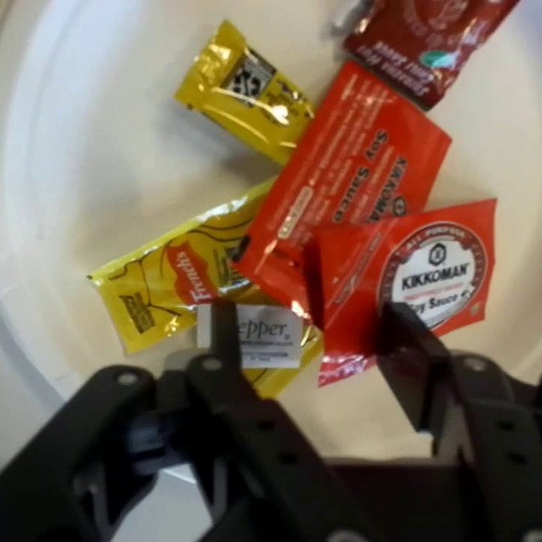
I'm curious how long the yellow packet at x=234, y=87 is. Measure in mm. A rough figure will do. Just the number.
39

camera to the yellow packet at x=234, y=87 distance pls
Measure in mm. A rough figure will do. Just the number.
168

Verify: width of the yellow packet at x=234, y=87 > 46 millimetres? Reply YES or NO.
NO

